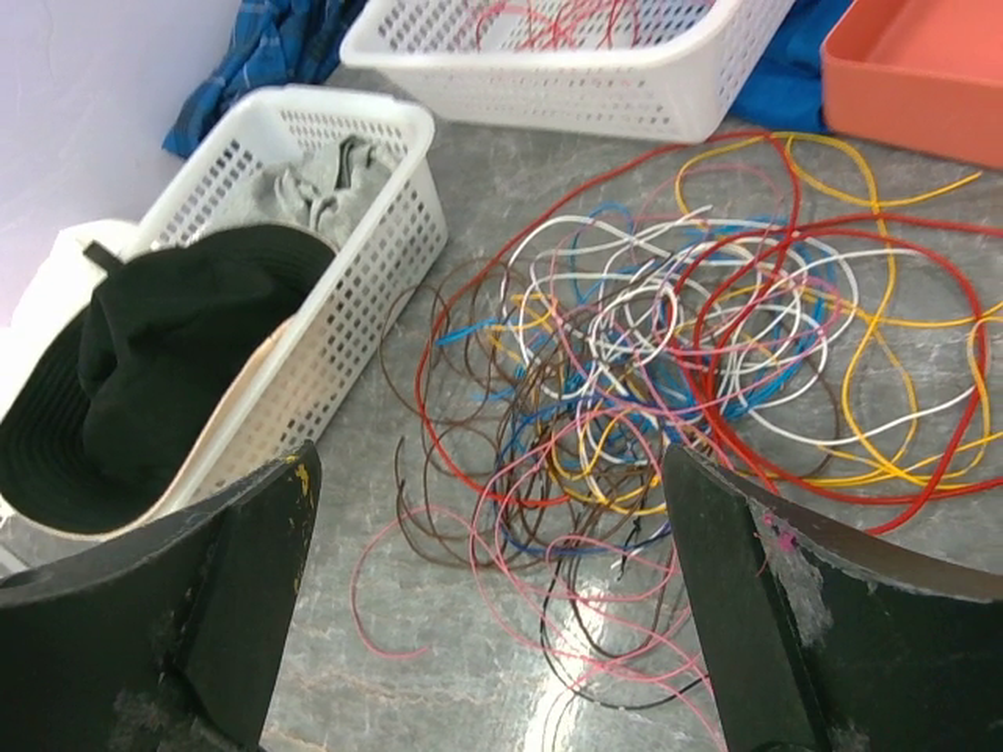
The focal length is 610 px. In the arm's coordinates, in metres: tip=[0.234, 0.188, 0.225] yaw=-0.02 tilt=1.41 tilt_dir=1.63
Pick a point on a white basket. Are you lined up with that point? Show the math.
White basket: pixel (669, 86)
Where the gripper would land if lowered straight down: (673, 604)
Offset right in the image ≈ 0.058 m
Offset up in the image ≈ 0.260 m
Image right, in the arm's axes = (cos(yaw), sin(yaw)) = (cos(-0.02), sin(-0.02)) = (1.000, -0.020)
Image up, in the arm's axes = (-sin(yaw), cos(yaw)) = (0.020, 1.000)
Move = offset right × image right + offset up × image up = 0.058 × (1.000, -0.020) + 0.260 × (0.020, 1.000) = (0.063, 0.259) m
Target = tip + move = (0.234, 0.188) + (0.063, 0.259) = (0.297, 0.447) m
Distance to move = √(0.063² + 0.259²) = 0.267 m
Lined up (within 0.02 m)? 0.267 ≥ 0.02, so no
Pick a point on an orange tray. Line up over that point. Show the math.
Orange tray: pixel (937, 39)
Where the gripper would land if lowered straight down: (673, 604)
Offset right in the image ≈ 0.216 m
Offset up in the image ≈ 0.314 m
Image right, in the arm's axes = (cos(yaw), sin(yaw)) = (cos(-0.02), sin(-0.02)) = (1.000, -0.020)
Image up, in the arm's axes = (-sin(yaw), cos(yaw)) = (0.020, 1.000)
Move = offset right × image right + offset up × image up = 0.216 × (1.000, -0.020) + 0.314 × (0.020, 1.000) = (0.222, 0.310) m
Target = tip + move = (0.234, 0.188) + (0.222, 0.310) = (0.456, 0.498) m
Distance to move = √(0.222² + 0.310²) = 0.381 m
Already lined up (within 0.02 m)? 0.381 ≥ 0.02, so no
